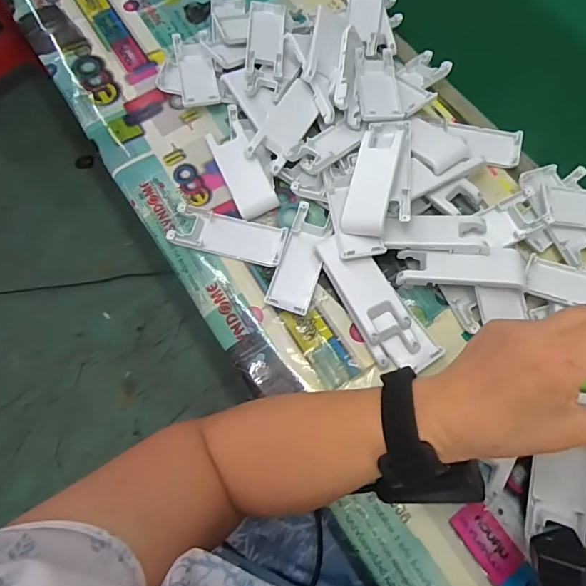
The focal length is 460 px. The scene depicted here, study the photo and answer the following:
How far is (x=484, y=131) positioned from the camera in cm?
44.9

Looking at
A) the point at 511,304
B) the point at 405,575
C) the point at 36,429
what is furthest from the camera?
the point at 36,429

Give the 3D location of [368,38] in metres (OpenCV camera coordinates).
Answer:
(0.080, -0.270, 0.465)

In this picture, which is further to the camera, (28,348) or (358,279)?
(28,348)

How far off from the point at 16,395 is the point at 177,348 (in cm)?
38.2

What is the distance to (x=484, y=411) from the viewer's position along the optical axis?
26.5cm

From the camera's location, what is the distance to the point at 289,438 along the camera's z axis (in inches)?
13.11

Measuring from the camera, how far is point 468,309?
0.397m

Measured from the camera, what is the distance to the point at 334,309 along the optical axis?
0.414 metres

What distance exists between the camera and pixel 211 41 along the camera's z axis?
474 millimetres

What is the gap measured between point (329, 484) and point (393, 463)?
0.208 feet

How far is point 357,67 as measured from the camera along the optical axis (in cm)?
46.1

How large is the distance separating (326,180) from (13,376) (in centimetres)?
104.7

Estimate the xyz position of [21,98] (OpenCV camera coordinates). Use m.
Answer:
(-0.788, -0.571, 1.309)

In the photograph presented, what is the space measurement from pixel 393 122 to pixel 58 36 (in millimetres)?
428

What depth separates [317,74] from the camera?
17.30 inches

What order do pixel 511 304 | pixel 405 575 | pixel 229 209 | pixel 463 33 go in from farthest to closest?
pixel 463 33
pixel 229 209
pixel 511 304
pixel 405 575

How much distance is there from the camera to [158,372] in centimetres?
113.5

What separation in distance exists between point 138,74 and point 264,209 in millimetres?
224

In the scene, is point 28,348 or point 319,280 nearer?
point 319,280

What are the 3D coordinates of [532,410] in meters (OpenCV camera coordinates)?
(0.131, 0.063, 0.255)

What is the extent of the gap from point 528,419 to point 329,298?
19.7 cm

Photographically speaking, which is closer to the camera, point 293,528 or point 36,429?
point 293,528
